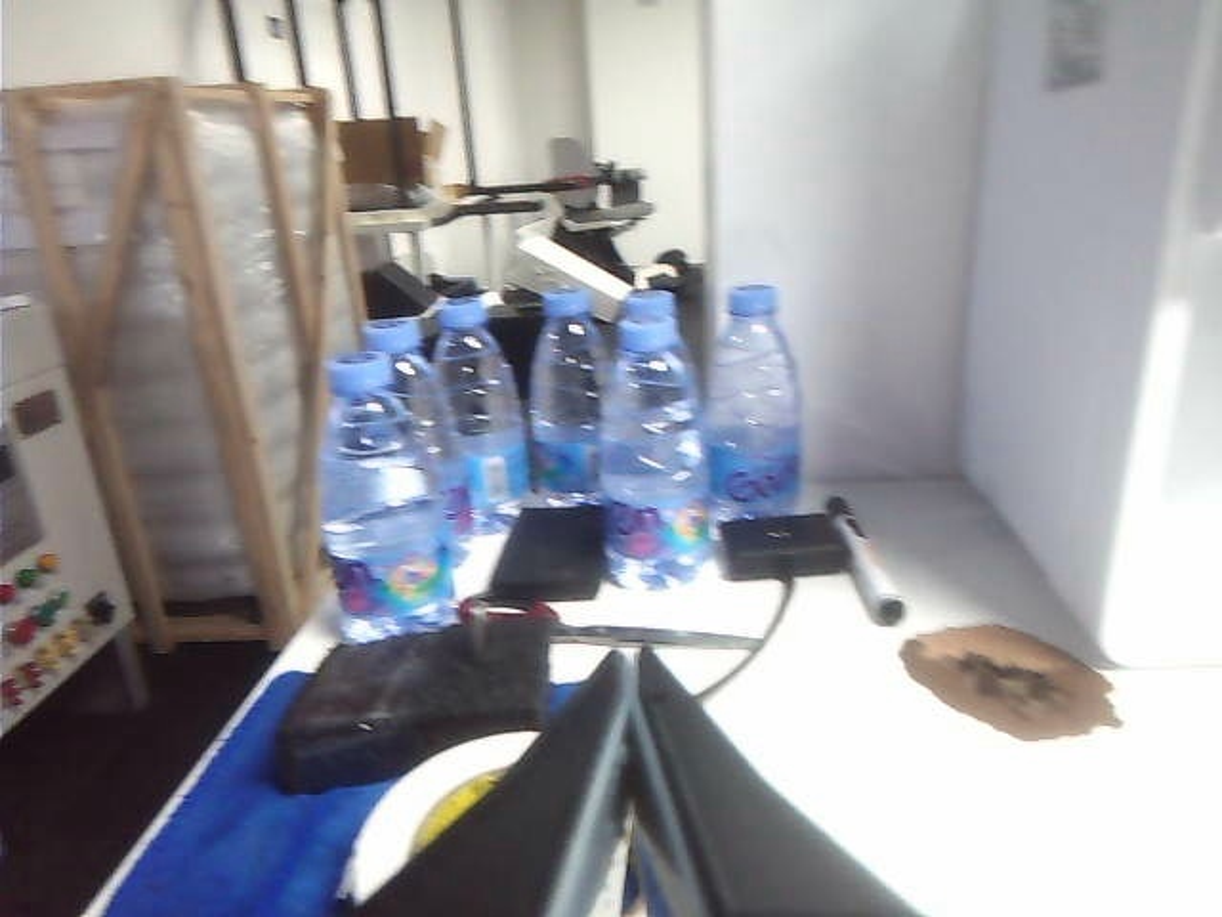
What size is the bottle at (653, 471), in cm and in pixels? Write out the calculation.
Actual size ≈ 16.6 cm
Endpoints: (646, 320), (659, 587)
Size in pixels = √((659 - 646)² + (587 - 320)²) = 267 px
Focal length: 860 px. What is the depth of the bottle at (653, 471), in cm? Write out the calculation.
Depth = focal length × actual size / size in pixels = 860 × 16.6 / 267 = 53.5 cm
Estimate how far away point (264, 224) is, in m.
1.85
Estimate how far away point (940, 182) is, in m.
0.56
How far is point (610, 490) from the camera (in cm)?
52.4
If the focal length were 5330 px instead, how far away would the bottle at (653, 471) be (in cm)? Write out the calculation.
Depth = focal length × actual size / size in pixels = 5330 × 16.6 / 267 = 331.4 cm
